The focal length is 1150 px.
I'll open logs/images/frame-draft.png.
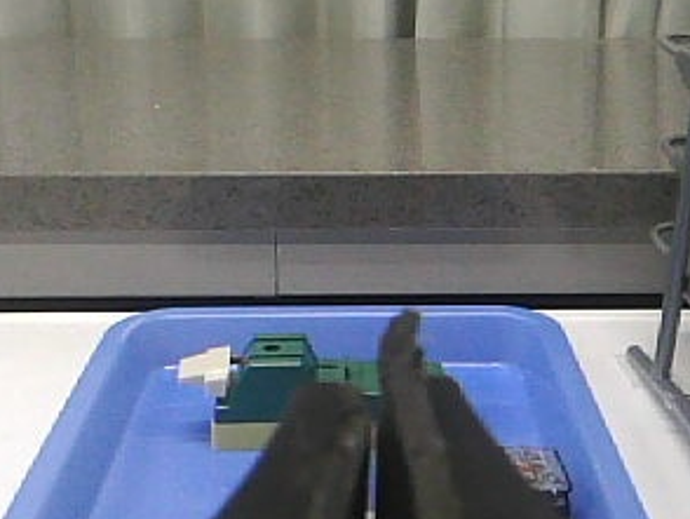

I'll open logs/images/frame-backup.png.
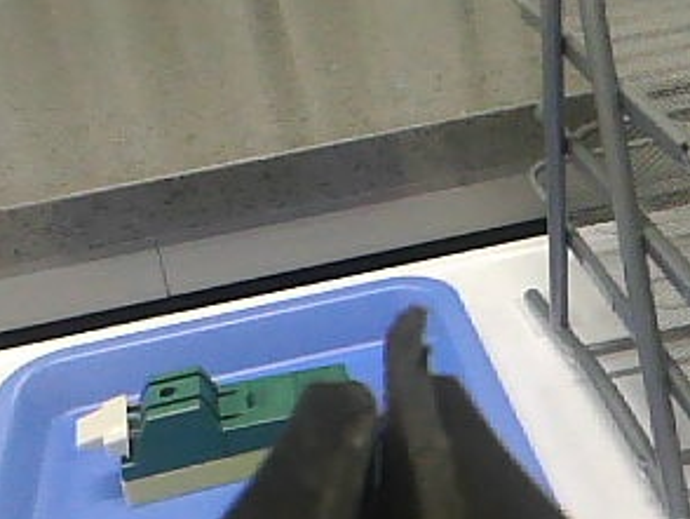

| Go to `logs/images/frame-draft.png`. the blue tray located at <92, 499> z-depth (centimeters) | 53.8 |
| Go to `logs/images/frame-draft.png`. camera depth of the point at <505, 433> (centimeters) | 59.8 |
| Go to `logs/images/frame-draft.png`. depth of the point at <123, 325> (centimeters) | 67.5 |
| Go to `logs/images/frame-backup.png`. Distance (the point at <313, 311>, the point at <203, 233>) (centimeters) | 11.1 |
